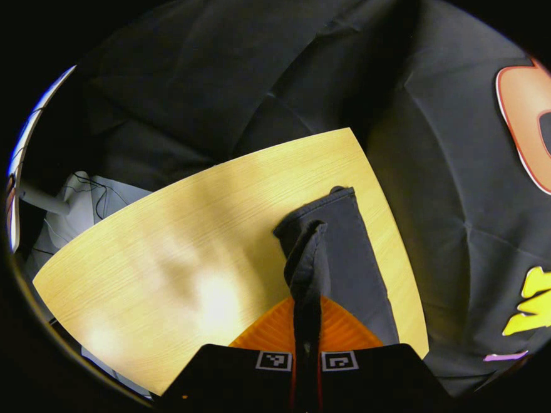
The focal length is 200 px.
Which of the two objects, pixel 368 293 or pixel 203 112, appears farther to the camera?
pixel 203 112

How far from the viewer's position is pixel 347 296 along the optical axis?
1.034 feet

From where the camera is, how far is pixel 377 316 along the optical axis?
331mm

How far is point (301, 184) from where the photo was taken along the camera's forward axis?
33.0 cm

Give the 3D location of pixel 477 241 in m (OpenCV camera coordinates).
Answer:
(0.373, 0.069, 0.226)

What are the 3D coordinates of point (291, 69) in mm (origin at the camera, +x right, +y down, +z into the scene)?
(19, -402, 404)

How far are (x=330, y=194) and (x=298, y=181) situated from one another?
0.064m

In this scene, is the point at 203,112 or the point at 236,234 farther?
the point at 203,112

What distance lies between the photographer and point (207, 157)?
0.741 m

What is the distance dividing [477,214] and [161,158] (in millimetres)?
1042

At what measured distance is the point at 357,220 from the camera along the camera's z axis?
354 millimetres

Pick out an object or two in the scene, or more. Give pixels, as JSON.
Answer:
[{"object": "cuff", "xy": [305, 263]}]

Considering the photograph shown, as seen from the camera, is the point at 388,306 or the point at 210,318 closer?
the point at 210,318

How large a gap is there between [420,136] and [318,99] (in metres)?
0.296

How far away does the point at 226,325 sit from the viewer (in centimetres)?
23.7

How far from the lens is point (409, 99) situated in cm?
25.8

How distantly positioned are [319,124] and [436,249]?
0.473 metres

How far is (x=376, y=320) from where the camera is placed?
0.326 metres
